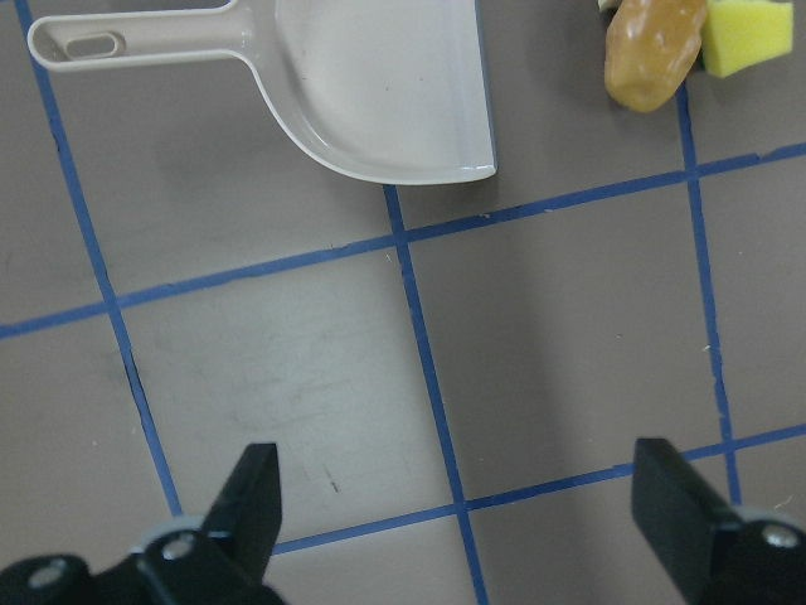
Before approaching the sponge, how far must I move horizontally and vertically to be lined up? Right 22.1 cm, then up 17.3 cm.
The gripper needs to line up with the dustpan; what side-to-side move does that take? Left 5.1 cm.
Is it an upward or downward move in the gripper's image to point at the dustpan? Up.
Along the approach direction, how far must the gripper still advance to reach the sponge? 30.9 cm.
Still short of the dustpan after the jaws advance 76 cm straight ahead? No.
